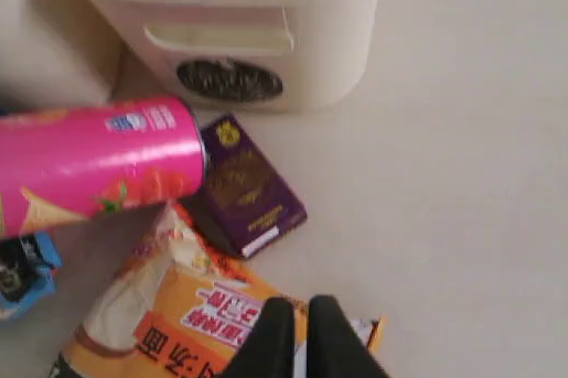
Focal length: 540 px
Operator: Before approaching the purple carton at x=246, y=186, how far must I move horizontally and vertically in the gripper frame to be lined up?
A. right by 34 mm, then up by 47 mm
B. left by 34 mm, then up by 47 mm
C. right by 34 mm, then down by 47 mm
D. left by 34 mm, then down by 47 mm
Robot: D. left by 34 mm, then down by 47 mm
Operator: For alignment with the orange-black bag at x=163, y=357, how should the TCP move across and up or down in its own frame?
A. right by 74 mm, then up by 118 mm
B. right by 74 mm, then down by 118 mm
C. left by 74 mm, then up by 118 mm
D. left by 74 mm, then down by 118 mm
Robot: D. left by 74 mm, then down by 118 mm
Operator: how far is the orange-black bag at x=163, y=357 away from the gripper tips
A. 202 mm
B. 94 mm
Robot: A. 202 mm
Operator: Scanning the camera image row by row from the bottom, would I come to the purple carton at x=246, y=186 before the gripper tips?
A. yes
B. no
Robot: B. no
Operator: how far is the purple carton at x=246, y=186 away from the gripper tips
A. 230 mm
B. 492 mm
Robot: A. 230 mm
